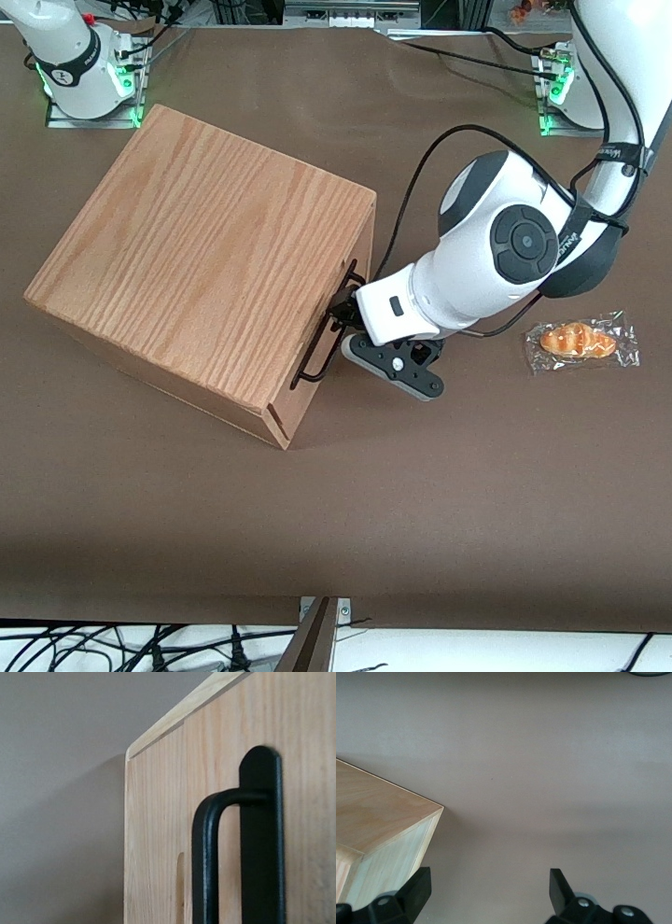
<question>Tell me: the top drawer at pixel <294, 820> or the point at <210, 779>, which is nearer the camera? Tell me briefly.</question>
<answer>The top drawer at pixel <294, 820>, I think.</answer>
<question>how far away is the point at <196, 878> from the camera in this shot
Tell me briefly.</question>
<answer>Around 165 millimeters.</answer>
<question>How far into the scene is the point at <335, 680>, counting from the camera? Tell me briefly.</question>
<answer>148 millimeters or so.</answer>
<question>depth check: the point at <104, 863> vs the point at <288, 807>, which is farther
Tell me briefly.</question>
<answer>The point at <104, 863>, I'd say.</answer>
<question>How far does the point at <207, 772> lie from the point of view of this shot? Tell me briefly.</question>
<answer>Looks like 235 millimeters.</answer>
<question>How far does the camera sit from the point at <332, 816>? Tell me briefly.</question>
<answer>Depth: 142 millimeters.</answer>
